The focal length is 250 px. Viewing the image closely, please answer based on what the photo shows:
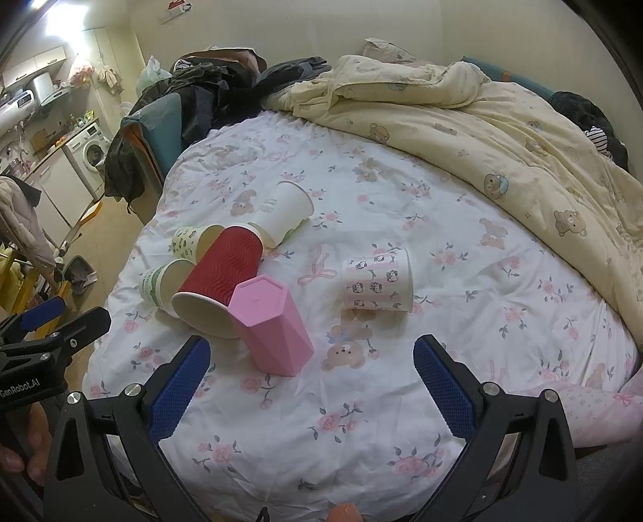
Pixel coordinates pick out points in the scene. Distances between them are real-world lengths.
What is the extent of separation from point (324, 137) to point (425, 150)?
26.5cm

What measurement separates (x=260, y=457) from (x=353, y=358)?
133mm

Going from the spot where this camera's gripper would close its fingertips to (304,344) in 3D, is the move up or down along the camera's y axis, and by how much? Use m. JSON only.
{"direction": "down", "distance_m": 0.036}

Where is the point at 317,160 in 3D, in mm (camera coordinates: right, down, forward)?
(12, -232, 505)

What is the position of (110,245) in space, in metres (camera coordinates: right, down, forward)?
(-1.357, -0.147, 1.260)

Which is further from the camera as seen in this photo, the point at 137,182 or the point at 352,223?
the point at 137,182

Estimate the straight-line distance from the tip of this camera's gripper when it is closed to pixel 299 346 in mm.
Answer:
94

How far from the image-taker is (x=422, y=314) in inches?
10.00

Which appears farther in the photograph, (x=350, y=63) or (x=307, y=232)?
(x=350, y=63)

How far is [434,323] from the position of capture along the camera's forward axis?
0.795 ft

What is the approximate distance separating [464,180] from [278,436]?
0.483 meters

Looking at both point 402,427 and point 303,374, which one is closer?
point 402,427

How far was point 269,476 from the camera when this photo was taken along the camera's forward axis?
0.157 meters

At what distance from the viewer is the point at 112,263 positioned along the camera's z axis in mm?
1138

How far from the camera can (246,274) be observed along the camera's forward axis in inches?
10.57

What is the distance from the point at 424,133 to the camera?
1.333 feet

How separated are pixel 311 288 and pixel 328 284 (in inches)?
0.83

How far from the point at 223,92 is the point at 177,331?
95.2 centimetres

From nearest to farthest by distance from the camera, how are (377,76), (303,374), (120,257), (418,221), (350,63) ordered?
(303,374)
(418,221)
(377,76)
(350,63)
(120,257)

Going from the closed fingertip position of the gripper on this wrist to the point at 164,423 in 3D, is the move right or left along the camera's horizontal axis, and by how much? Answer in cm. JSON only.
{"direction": "left", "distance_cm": 5.2}

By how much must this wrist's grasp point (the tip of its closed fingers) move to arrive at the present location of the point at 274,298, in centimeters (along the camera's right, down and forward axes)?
(-3.0, -1.2, 6.1)

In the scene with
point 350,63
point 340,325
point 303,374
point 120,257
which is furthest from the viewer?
point 120,257

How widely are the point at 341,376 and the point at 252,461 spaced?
0.120 meters

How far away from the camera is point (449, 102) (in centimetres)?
47.2

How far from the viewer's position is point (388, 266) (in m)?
0.233

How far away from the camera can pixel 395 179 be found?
41.1 cm

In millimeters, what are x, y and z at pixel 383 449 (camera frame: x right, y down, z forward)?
(61, 156, 163)
